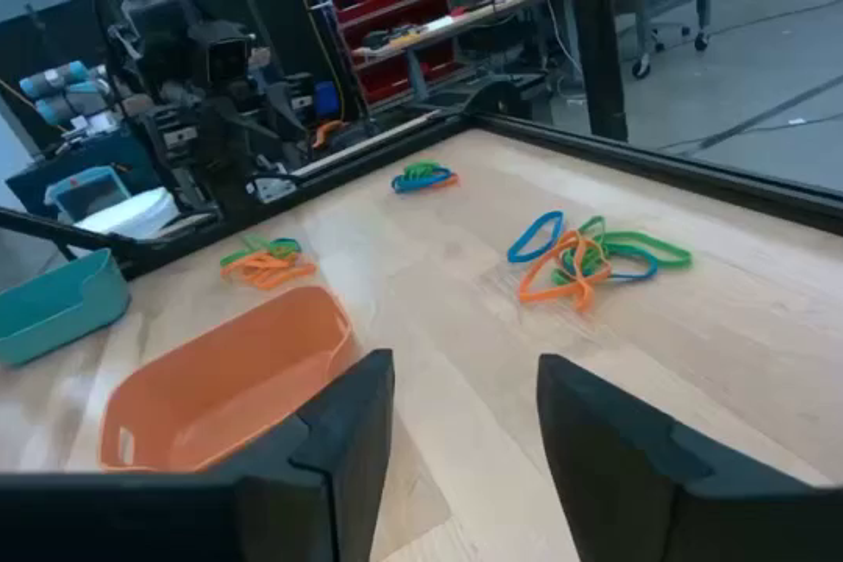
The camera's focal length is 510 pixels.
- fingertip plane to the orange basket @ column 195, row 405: 209 mm
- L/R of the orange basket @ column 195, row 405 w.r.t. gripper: Left
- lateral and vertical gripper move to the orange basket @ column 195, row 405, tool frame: Left by 173 mm, down by 151 mm
